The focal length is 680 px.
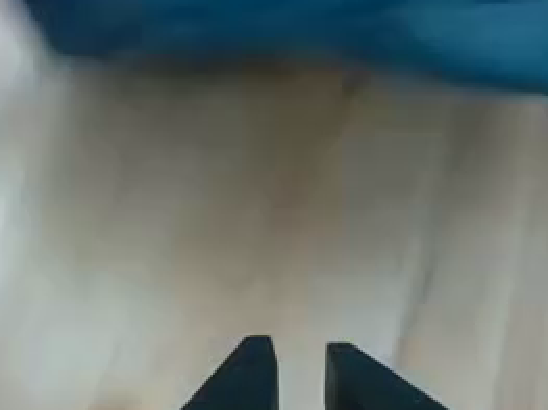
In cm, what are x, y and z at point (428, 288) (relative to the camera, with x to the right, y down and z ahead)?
(5.6, 3.1, 24.7)

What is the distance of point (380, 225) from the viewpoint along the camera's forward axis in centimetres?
24.6

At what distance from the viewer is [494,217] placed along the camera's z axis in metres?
0.268

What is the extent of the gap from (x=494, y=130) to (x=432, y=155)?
3.5 cm

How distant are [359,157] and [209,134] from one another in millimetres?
58

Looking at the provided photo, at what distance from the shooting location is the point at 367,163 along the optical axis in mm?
251

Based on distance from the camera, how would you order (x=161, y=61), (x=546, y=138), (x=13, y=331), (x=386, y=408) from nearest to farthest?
(x=386, y=408) < (x=13, y=331) < (x=161, y=61) < (x=546, y=138)

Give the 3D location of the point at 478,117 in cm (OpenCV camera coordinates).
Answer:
(8.2, -3.5, 27.9)

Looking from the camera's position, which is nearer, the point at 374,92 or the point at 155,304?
the point at 155,304

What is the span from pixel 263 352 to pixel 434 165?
0.180 m

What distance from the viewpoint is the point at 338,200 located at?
0.794 ft

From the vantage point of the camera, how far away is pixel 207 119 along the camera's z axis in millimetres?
230

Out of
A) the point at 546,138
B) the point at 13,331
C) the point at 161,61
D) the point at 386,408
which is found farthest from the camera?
the point at 546,138

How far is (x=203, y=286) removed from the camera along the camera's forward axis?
0.213 m

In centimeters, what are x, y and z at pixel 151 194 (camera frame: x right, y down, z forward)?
(-3.9, -0.3, 21.5)

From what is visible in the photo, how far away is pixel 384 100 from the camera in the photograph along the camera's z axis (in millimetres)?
262

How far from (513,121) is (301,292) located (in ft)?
0.413

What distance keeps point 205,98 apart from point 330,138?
48 mm

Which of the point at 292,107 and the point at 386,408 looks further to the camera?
the point at 292,107

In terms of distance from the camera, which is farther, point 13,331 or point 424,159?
point 424,159

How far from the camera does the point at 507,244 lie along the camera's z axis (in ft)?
0.876

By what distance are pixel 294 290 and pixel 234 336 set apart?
2.7 centimetres

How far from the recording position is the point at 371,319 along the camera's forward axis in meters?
0.234
